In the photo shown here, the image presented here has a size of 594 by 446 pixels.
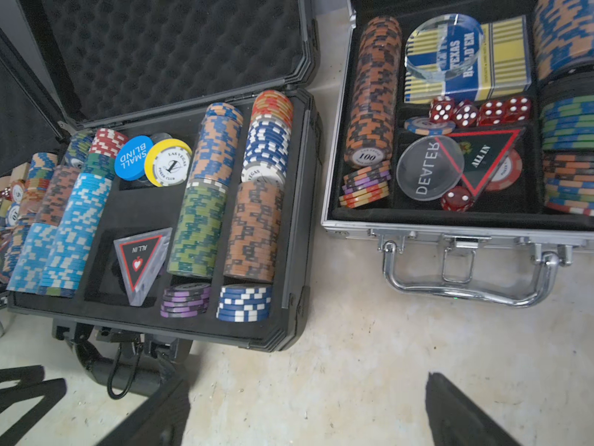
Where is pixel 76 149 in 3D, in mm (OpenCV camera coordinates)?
(-259, -80, 313)

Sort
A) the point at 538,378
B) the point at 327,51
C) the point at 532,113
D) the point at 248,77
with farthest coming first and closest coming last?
the point at 327,51 → the point at 248,77 → the point at 532,113 → the point at 538,378

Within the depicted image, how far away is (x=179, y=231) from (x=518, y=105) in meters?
0.275

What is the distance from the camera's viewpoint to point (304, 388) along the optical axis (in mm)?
193

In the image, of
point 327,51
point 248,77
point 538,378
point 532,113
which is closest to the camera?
point 538,378

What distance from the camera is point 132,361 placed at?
23.7 centimetres

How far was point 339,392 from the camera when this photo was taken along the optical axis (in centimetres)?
18.3

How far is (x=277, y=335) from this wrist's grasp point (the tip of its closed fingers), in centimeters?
7.4

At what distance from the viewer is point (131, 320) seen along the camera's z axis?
21.1 centimetres

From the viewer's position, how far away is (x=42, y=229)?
10.94 inches

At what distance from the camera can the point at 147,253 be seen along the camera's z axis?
0.766 feet

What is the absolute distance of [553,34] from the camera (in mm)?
175

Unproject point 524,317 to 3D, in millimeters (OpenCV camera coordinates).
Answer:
(152, 59, 155)

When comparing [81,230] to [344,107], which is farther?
[81,230]

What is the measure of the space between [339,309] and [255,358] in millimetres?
84

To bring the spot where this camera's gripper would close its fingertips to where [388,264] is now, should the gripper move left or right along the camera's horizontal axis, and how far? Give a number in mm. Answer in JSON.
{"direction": "right", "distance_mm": 63}

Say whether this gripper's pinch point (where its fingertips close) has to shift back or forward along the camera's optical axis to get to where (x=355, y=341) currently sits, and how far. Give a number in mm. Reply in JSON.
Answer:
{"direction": "forward", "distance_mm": 96}

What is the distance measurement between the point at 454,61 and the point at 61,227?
15.37 inches

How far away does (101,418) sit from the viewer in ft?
0.839

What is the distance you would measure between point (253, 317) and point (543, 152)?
0.228 metres

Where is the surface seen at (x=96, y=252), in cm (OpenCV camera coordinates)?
(-19.8, 2.8, 25.8)

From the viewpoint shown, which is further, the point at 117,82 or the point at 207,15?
the point at 117,82

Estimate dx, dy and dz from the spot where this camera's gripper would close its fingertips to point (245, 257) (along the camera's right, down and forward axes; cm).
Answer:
(-4.1, -3.1, 8.2)

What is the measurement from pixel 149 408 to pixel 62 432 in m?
0.320

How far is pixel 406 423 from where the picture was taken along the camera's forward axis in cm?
16.2

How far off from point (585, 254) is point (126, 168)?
0.397 meters

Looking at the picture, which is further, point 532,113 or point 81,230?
point 81,230
